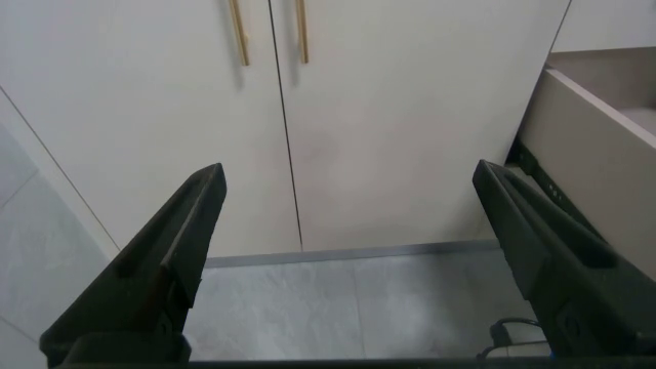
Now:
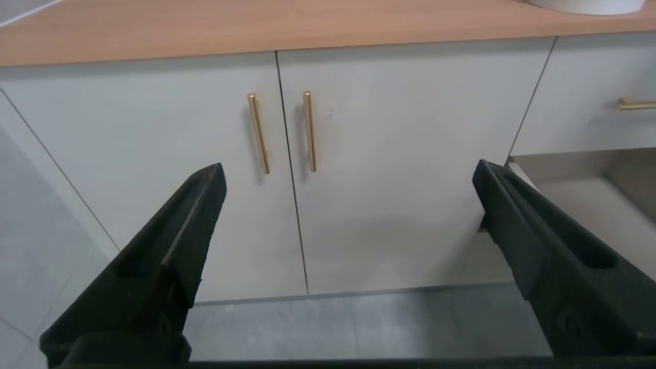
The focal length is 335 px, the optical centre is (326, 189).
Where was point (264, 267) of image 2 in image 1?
[250, 212]
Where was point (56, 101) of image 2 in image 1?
out of view
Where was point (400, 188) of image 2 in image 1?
[412, 100]
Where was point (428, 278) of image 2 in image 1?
[442, 232]
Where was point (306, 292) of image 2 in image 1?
[301, 249]
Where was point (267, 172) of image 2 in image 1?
[246, 64]
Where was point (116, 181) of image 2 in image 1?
[57, 79]
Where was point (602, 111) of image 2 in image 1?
out of view
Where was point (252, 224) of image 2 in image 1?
[232, 150]
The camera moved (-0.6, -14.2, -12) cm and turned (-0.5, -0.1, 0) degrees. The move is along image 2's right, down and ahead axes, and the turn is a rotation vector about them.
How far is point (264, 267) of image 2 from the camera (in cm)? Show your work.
Same point in image 1: (250, 212)
Lens distortion: small
With the camera's turn undone = (250, 212) rotated by (0.5, 0.1, 0) degrees = (251, 209)
Shift in y = 209 - 267 = -58 px
Pixels from centre = 209 - 189 = 20 px
Depth = (focal length * move down - pixels from centre * move ahead) / shift = (335 * (-14.2) - 20 * (-12)) / (-58) = (-4757 - (-240)) / (-58) = -4517 / (-58) = 77.9 cm
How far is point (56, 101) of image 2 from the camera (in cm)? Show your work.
Same point in image 1: out of view, so can't triangulate
Estimated depth ≈ 46.8 cm
